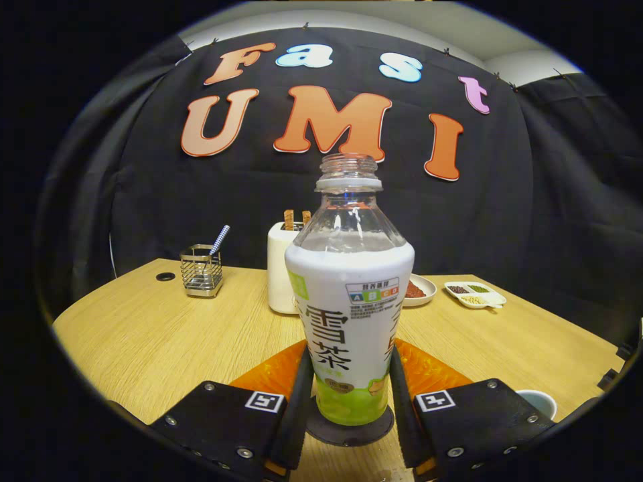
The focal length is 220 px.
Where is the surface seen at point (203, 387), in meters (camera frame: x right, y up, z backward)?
(-0.058, -0.074, -0.066)

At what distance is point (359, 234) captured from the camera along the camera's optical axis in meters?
0.087

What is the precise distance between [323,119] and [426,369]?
0.692 m

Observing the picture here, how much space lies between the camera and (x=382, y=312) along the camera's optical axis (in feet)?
0.283

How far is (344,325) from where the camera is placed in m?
0.086

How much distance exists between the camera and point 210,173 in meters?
0.590

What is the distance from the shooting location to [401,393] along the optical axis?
70 millimetres

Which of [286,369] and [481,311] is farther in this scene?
[481,311]

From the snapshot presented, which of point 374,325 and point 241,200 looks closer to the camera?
point 374,325

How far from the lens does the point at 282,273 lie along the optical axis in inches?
13.09

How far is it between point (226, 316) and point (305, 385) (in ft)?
0.925

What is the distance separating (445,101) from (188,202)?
1.002 m

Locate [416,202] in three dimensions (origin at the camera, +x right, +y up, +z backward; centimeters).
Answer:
(29.7, 14.3, -63.7)

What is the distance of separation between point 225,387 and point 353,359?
2.57 inches

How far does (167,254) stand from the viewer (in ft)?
2.071

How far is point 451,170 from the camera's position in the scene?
0.625 metres
